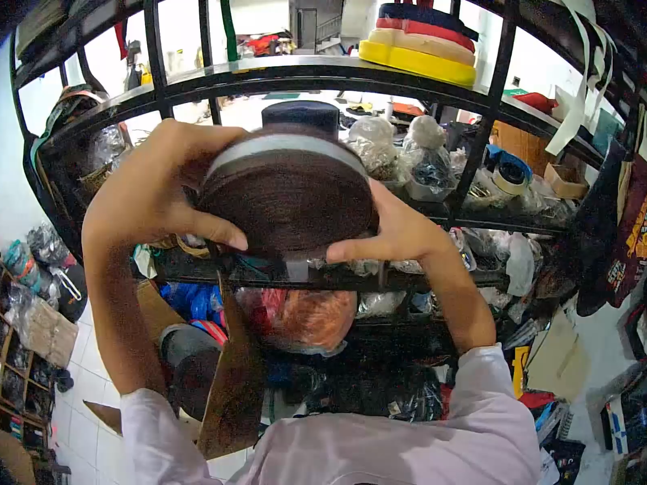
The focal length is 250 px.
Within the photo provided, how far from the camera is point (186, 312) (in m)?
0.694

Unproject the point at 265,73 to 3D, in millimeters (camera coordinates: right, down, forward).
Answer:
(-133, -394, 472)

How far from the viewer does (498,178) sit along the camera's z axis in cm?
50.3

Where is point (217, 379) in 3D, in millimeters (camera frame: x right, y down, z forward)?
(-366, 467, 708)

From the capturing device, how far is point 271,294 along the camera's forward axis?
0.717 metres

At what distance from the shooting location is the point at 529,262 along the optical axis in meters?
0.587

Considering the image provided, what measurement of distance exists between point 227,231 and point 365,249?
0.119 metres

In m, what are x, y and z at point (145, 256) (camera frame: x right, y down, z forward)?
(-0.592, 0.038, 0.676)

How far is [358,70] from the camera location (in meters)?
0.421

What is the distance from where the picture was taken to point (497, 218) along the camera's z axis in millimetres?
514

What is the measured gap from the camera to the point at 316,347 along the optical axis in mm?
773

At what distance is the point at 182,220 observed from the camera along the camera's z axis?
0.491 feet

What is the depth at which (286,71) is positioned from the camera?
47.8 cm
